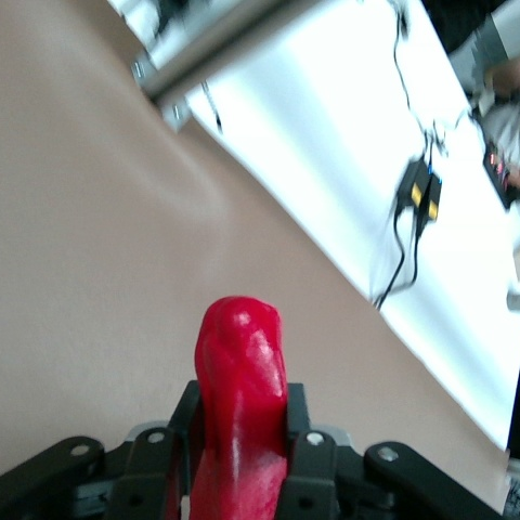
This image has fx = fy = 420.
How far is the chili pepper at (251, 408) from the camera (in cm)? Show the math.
True size: about 2.7 cm
Edges: (204, 407), (285, 410)
Apparent size = sqrt((285 - 204)^2 + (410 - 407)^2) = 81 px
Distance from the camera = focal length * true size / apparent size = 420 * 2.7 / 81 = 14.0 cm
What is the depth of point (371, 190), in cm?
74.2
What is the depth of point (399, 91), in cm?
83.4
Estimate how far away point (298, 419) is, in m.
0.132
